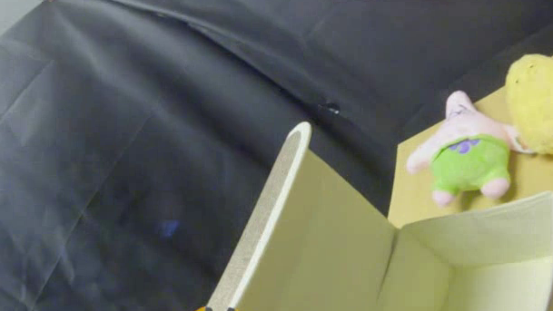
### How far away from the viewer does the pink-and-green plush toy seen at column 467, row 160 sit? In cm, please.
38.4 centimeters.

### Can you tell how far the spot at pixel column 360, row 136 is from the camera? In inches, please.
35.1 inches.

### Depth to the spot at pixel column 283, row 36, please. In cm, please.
75.4 centimeters.

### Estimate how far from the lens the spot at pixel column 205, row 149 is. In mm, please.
743 millimeters.

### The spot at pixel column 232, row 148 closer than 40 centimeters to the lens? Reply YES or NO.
NO.

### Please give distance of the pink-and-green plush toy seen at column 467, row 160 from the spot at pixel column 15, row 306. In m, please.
0.999 meters.

